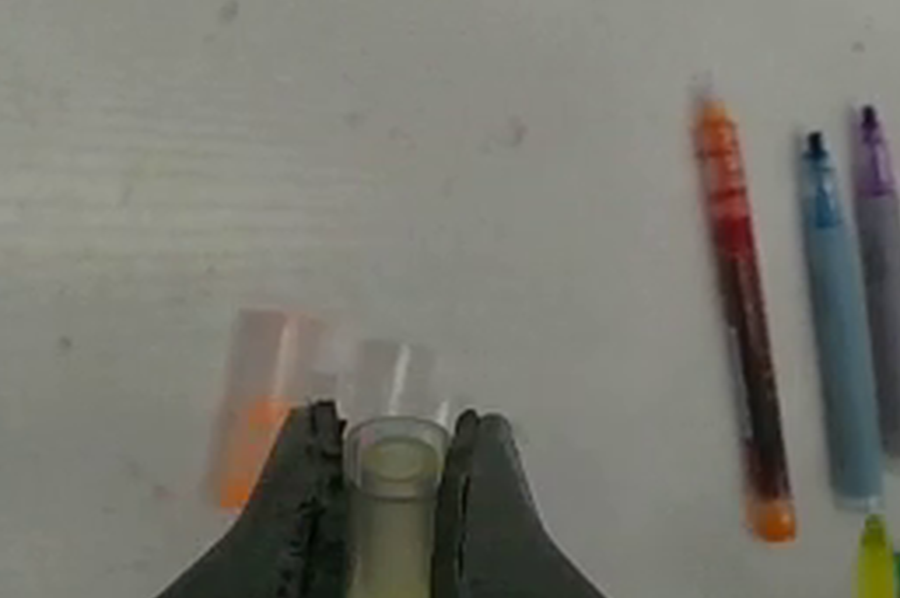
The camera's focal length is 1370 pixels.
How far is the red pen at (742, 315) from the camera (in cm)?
35.6
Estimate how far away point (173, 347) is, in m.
0.260
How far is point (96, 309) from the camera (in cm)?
25.1
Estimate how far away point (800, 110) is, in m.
0.372
